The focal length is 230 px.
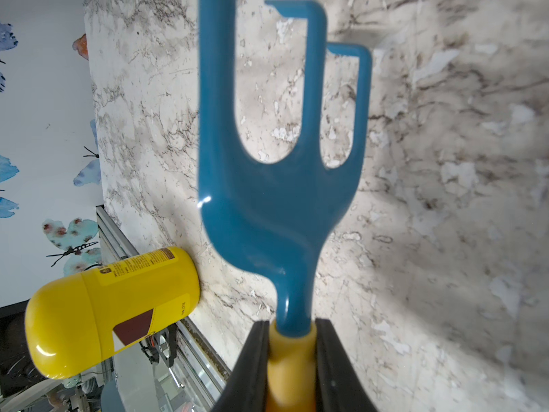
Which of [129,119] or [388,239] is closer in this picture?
[388,239]

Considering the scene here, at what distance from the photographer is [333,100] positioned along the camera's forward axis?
0.372 ft

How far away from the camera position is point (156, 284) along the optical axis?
21.8 cm

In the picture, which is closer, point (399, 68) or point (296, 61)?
point (399, 68)

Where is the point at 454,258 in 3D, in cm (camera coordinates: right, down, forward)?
(7.3, 1.9, 8.9)

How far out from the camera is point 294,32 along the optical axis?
12.4 centimetres

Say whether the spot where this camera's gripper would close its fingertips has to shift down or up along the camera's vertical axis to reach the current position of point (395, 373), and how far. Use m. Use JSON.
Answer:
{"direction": "down", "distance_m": 0.029}

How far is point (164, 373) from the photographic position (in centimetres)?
36.3

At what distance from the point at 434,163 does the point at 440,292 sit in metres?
0.051

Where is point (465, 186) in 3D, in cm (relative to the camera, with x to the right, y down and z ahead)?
(7.2, -0.7, 8.3)

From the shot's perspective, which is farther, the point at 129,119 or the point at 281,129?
the point at 129,119

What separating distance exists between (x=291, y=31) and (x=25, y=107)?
0.559 m

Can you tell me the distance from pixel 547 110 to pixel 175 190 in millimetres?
272

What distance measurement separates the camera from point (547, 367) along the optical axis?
2.95 inches

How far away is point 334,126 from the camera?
11.6cm

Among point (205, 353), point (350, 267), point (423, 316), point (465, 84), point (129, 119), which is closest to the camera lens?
point (465, 84)

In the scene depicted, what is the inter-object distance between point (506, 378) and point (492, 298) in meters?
0.029

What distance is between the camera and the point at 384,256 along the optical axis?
109mm

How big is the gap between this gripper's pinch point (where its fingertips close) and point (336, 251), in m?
0.050

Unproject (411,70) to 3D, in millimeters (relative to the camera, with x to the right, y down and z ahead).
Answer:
(55, -50, 89)

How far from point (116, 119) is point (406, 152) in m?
0.417

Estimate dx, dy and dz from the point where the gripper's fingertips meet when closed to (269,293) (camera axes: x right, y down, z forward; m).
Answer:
(-0.009, 0.011, 0.078)

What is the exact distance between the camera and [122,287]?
203mm

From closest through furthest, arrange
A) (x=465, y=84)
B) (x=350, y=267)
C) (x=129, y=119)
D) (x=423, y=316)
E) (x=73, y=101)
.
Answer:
(x=465, y=84) < (x=423, y=316) < (x=350, y=267) < (x=129, y=119) < (x=73, y=101)

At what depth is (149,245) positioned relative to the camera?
34.9 centimetres

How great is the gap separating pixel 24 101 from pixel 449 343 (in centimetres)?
66.3

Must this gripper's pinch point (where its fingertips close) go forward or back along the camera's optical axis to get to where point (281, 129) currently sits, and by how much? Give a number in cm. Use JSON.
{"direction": "forward", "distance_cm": 4.6}
